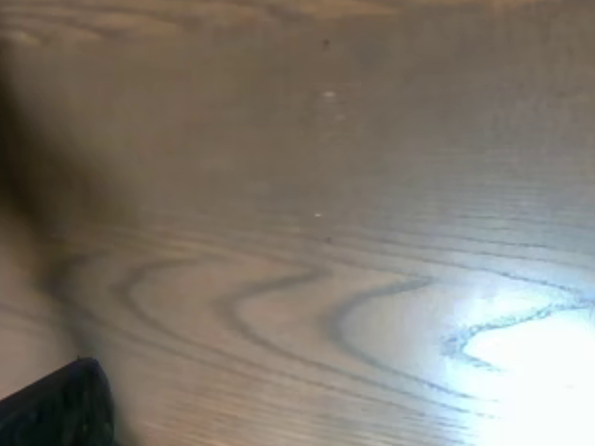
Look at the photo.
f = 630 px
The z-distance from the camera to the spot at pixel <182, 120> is 20.3 inches.
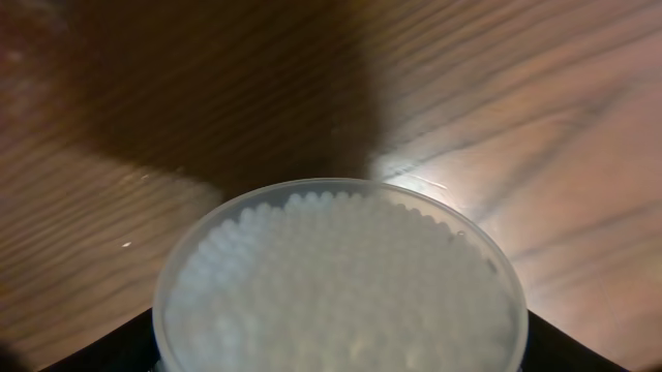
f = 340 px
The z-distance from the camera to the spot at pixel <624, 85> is 5.0 inches.
